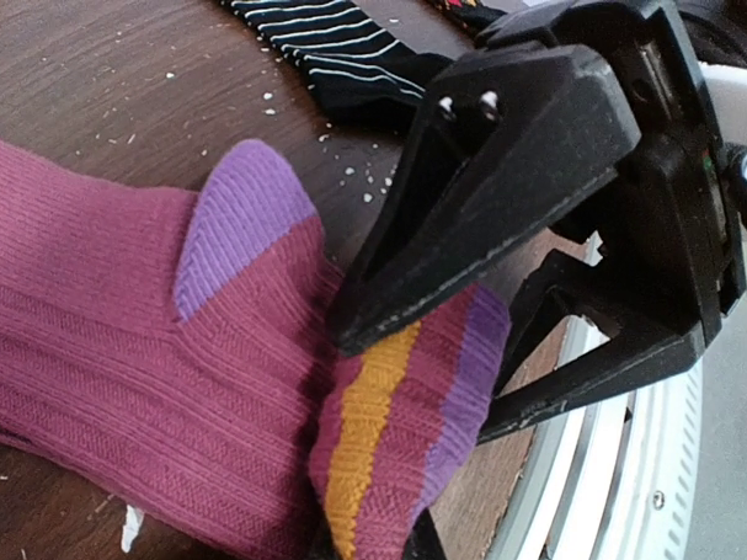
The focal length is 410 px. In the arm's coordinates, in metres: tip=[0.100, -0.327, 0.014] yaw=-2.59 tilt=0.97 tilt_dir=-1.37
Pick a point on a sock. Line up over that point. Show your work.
Sock: at (367, 79)
Spot straight below the gripper: (375, 519)
Offset right in the picture ≈ -0.003 m
Offset up in the picture ≈ 0.172 m
Picture right, in the arm's axes = (cos(yaw), sin(yaw)) = (cos(-2.59), sin(-2.59)) = (-0.852, -0.524)
Picture up, in the arm's axes = (-sin(yaw), cos(yaw)) = (0.524, -0.852)
Move = offset right * picture right + offset up * picture up = -0.003 * (-0.852, -0.524) + 0.172 * (0.524, -0.852) = (0.093, -0.145) m
New position = tip + move = (0.100, -0.327) + (0.093, -0.145) = (0.193, -0.472) m
Length of the move = sqrt(0.093^2 + (-0.145)^2) = 0.172 m
Lined up before the move (within 0.02 m)? 0.172 >= 0.02, so no
